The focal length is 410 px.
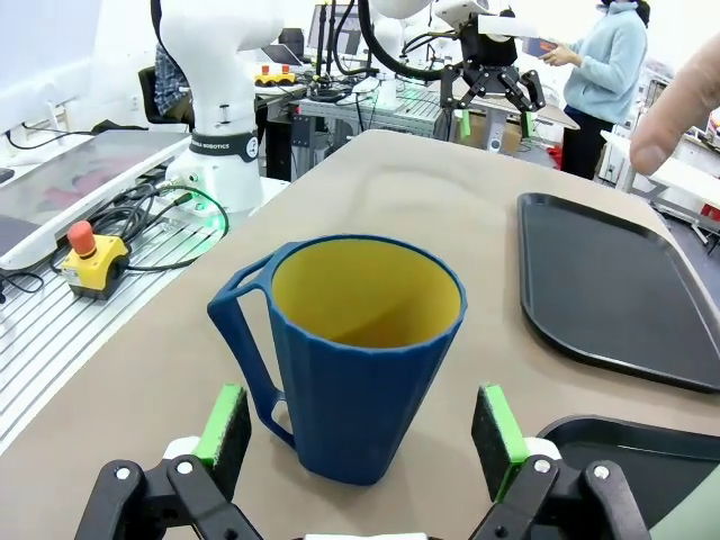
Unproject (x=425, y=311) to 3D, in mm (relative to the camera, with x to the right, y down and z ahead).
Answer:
(30, 14, 185)

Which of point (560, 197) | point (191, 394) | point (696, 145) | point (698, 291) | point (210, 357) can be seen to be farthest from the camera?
point (696, 145)

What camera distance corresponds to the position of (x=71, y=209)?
0.586 m

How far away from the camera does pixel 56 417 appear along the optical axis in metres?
0.205

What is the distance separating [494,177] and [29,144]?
120.4 cm

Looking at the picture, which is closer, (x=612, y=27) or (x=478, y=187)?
(x=478, y=187)

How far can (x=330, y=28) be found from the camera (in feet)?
6.304

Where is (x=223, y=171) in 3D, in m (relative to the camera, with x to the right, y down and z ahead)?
(-0.241, -0.192, 0.666)

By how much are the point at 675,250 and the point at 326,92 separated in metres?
1.676

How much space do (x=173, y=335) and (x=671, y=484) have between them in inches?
14.99

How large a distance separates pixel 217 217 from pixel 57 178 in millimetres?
430

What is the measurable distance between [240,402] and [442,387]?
0.178 metres

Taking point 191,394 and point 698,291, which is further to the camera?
point 698,291

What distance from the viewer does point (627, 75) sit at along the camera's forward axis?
1.259 metres

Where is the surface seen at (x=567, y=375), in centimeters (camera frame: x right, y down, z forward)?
(16.2, 7.3, 28.5)

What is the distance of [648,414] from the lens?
251 millimetres

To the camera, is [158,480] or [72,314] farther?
[72,314]

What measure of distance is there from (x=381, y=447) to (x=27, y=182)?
971mm

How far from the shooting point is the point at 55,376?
1.270 feet

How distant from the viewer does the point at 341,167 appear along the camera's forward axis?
0.594m

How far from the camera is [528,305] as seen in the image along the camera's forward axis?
1.093ft

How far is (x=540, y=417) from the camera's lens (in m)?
0.251

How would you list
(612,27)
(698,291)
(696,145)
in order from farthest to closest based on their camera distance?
(696,145) → (612,27) → (698,291)
